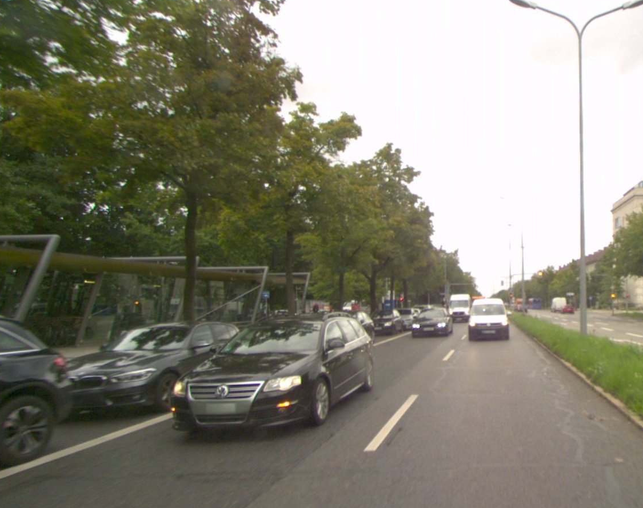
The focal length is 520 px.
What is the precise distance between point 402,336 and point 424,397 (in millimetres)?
18489

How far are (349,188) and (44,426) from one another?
57.7ft

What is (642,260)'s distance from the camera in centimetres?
4599

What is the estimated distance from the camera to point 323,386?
23.9 ft

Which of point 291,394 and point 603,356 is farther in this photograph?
point 603,356

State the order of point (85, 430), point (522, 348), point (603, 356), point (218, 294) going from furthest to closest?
point (218, 294), point (522, 348), point (603, 356), point (85, 430)

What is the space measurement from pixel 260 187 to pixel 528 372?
812 centimetres

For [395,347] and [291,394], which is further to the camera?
[395,347]

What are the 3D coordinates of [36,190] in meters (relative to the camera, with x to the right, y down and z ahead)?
(-17.27, -3.84, 42.51)

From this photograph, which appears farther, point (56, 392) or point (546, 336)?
point (546, 336)

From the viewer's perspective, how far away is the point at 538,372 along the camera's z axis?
36.3 feet

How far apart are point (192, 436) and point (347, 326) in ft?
11.7

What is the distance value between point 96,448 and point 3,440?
55.6 inches

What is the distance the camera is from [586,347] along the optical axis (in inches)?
469

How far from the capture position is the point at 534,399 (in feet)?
26.4

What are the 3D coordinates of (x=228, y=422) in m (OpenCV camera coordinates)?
(-0.96, 1.92, 6.40)

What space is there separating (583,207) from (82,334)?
63.7 feet

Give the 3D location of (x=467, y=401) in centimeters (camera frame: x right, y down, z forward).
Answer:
(245, 248, 838)

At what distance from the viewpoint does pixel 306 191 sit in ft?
77.2

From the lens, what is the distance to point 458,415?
7436 millimetres

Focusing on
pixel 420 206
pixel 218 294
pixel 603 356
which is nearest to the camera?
pixel 603 356

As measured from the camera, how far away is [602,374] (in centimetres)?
815

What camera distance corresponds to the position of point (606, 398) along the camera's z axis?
7.11m
